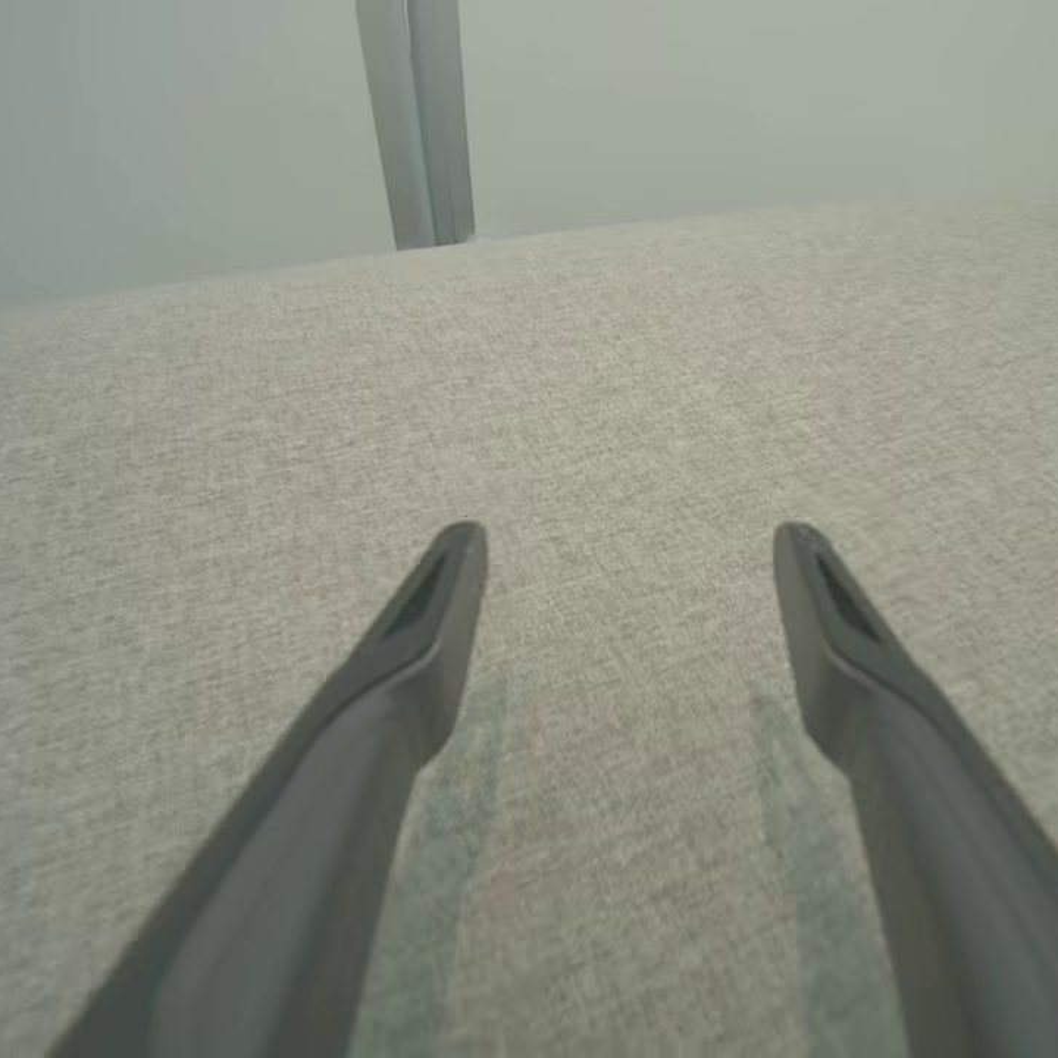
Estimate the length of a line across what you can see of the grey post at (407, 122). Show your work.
Physical size ~ 6.8 cm
Edges: (376, 125), (464, 119)
Apparent size = sqrt((464 - 376)**2 + (125 - 119)**2) = 88 px
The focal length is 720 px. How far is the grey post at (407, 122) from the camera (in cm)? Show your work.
Depth = focal length * physical size / apparent size = 720 * 6.8 / 88 = 55.6 cm
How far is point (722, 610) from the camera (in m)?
0.138
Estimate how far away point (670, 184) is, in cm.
66.4
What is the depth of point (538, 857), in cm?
10.3
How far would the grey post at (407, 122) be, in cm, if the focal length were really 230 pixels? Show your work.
Depth = focal length * physical size / apparent size = 230 * 6.8 / 88 = 17.8 cm
